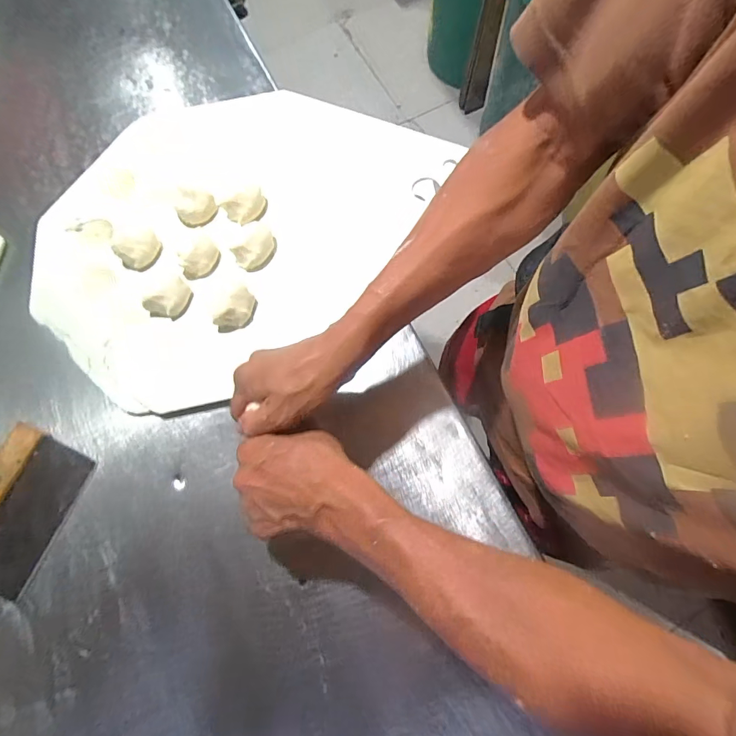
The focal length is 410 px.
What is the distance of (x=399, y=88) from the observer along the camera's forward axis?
1.527 metres

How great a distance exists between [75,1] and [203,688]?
2.903 ft

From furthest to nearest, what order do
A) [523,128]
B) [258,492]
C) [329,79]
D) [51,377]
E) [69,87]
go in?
[329,79]
[69,87]
[51,377]
[258,492]
[523,128]

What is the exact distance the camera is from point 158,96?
56.4cm

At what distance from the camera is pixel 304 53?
58.76 inches

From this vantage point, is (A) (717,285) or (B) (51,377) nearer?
(A) (717,285)

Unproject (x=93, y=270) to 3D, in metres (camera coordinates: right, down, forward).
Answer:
(-0.307, -0.109, 0.462)

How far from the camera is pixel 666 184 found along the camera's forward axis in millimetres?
195

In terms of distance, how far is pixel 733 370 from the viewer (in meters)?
0.188

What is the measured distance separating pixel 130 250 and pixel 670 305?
49.1 centimetres

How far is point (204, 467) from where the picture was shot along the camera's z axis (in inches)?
16.89

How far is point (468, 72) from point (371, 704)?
5.321 feet

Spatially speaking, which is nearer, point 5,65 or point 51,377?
point 51,377

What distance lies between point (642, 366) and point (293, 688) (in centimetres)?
39.5

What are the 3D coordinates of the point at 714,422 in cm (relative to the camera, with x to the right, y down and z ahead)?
(16.3, 2.6, 19.4)

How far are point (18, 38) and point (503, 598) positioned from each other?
2.910 feet

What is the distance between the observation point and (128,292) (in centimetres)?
46.0

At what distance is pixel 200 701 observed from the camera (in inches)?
14.65

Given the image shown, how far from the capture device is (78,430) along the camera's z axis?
1.407ft

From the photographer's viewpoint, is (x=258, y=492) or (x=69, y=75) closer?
(x=258, y=492)

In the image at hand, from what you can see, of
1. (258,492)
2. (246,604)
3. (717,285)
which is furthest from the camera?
(246,604)

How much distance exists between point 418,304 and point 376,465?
0.185 meters

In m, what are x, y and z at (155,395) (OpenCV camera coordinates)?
(-0.224, 0.029, 0.436)
